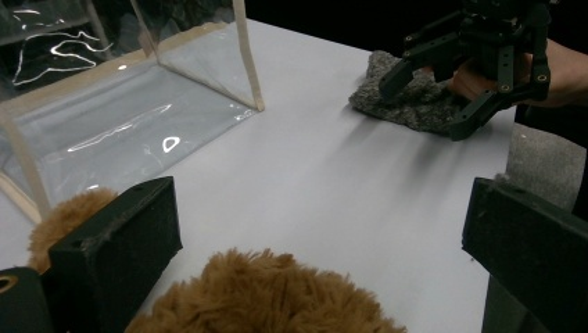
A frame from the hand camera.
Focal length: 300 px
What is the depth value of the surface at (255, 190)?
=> ~28.2 centimetres
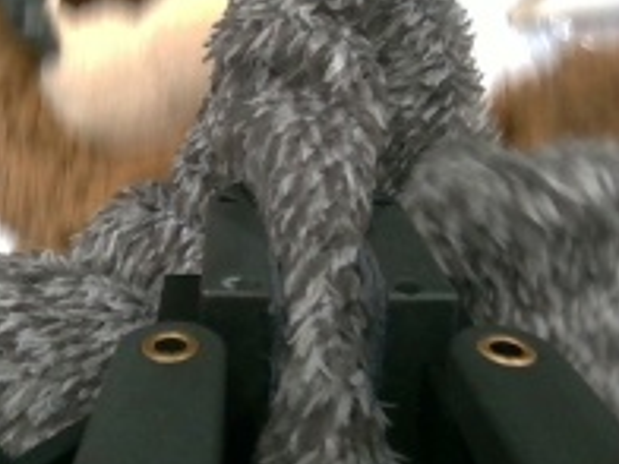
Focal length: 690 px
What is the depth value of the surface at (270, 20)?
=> ~9.7 centimetres
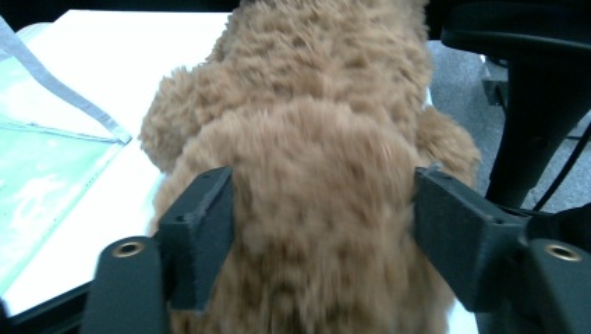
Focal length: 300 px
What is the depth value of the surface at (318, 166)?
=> ~9.6 centimetres
